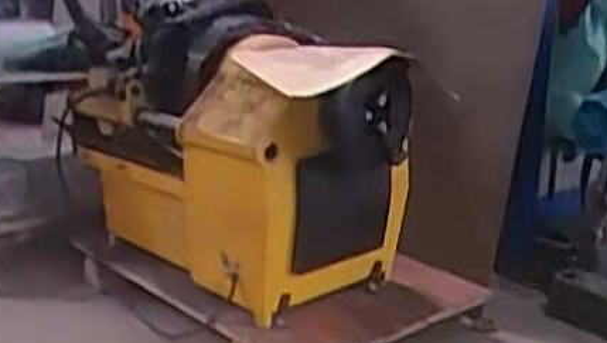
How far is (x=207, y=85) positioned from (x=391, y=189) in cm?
32.4

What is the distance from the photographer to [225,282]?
61.71 inches

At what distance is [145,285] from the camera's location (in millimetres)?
1740

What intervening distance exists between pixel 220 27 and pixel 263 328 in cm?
47.2

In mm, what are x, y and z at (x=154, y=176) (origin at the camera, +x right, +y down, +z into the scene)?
(-233, 8, 1612)

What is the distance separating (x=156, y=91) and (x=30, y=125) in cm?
103.4

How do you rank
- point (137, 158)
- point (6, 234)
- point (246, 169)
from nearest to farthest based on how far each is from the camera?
point (246, 169)
point (137, 158)
point (6, 234)

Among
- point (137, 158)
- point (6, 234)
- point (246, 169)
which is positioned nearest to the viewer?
point (246, 169)

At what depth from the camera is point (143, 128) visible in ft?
5.34

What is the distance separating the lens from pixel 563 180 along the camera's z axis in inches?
78.41

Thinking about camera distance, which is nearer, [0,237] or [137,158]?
[137,158]

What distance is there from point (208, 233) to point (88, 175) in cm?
37.4

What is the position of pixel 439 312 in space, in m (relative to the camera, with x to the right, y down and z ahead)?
(0.220, 0.228, 1.642)

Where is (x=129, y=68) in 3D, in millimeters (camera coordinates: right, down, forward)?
(-275, -162, 1635)

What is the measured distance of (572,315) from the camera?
1788mm

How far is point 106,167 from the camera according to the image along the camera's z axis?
1.72 m

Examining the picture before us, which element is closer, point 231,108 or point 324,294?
point 231,108

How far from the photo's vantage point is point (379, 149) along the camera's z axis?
1.53 m

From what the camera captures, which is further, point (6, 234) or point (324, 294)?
point (6, 234)

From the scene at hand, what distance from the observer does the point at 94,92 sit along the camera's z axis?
170.8cm

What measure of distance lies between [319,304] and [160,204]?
30.0 centimetres

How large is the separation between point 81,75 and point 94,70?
0.03m

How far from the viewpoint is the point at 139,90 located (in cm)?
163.0
